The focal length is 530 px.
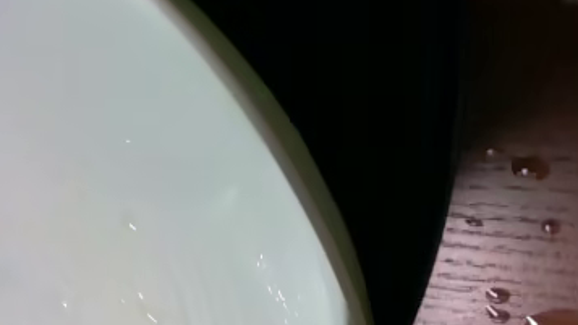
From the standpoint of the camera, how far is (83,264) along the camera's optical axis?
13.3 centimetres

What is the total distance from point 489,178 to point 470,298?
3.0 cm

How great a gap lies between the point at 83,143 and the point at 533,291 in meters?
0.10

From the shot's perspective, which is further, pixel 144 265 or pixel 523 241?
pixel 144 265

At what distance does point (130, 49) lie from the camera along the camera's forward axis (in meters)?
0.10

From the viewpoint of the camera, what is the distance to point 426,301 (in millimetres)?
114

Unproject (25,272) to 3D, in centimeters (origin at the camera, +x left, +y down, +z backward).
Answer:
(6.6, 2.8, -14.2)

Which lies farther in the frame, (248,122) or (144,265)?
(144,265)

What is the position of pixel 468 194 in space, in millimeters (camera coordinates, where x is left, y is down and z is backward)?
(-35, 6, -99)

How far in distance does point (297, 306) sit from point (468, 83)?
0.06m

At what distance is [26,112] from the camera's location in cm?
11.8

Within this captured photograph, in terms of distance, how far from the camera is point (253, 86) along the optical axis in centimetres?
9.8

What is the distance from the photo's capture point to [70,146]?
0.12m

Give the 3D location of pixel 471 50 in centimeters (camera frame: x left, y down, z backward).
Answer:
(-3.1, -1.9, -8.6)

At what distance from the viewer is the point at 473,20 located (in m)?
0.08

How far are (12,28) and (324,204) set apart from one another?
0.07 m

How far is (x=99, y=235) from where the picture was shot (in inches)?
5.00

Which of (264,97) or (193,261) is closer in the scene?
(264,97)

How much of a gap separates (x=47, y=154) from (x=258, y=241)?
50mm

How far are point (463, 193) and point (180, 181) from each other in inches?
2.25

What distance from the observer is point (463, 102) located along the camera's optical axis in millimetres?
90
